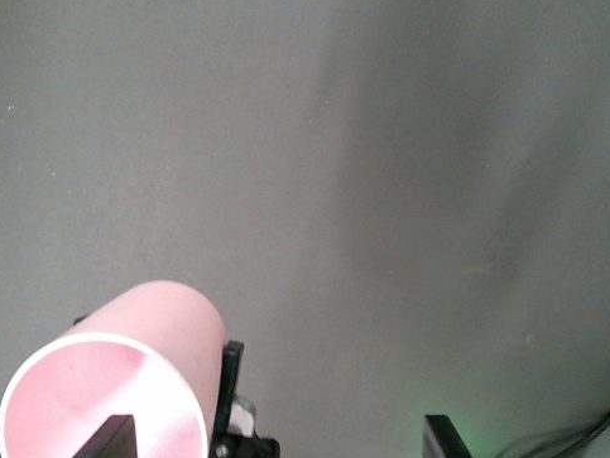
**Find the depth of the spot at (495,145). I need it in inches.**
23.3 in.

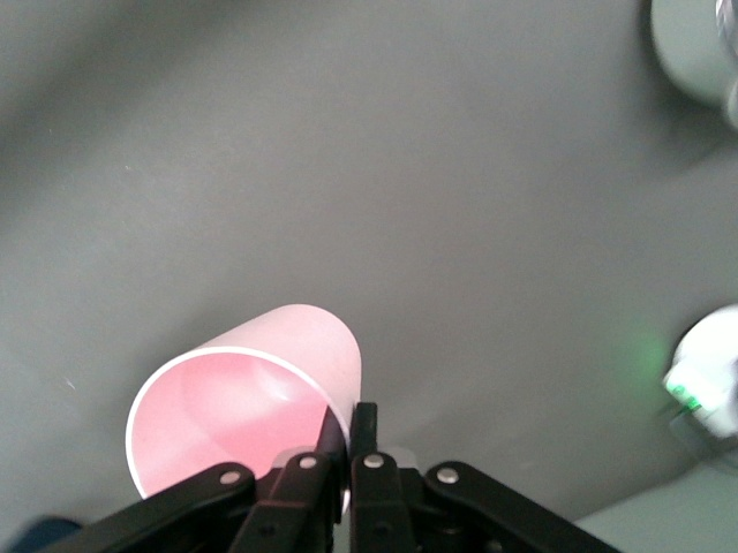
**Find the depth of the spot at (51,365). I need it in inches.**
29.0 in.

